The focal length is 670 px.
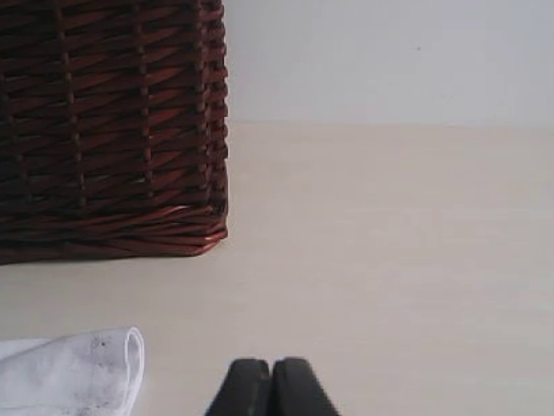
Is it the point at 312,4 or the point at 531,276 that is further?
the point at 312,4

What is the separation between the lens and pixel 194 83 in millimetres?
421

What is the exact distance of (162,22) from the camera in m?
0.394

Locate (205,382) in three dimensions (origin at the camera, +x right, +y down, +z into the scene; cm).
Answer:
(-4.0, 9.8, 37.4)

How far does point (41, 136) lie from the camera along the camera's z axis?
0.419 meters

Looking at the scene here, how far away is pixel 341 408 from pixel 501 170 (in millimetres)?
322

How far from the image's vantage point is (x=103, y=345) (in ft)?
1.308

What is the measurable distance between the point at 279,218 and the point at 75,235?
155mm

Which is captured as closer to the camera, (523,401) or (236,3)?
(523,401)

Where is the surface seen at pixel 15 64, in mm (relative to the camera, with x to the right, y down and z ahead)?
(-153, -84, 392)

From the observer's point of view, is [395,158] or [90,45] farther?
[395,158]

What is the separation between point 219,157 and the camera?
1.513ft

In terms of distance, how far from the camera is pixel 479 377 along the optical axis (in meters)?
0.382

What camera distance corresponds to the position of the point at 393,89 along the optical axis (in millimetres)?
660

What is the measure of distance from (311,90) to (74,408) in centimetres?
41.1

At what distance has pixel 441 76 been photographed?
2.134 ft

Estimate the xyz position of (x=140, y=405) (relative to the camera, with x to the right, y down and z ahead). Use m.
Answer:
(-0.074, 0.107, 0.359)

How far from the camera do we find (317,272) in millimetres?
465

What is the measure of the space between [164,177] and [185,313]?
0.093 m

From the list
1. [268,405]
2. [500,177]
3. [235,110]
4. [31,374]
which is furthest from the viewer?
[235,110]

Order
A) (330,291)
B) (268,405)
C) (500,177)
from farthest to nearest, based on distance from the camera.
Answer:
(500,177) > (330,291) > (268,405)

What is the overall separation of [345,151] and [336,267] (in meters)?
0.185

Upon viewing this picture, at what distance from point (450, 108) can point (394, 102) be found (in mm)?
55
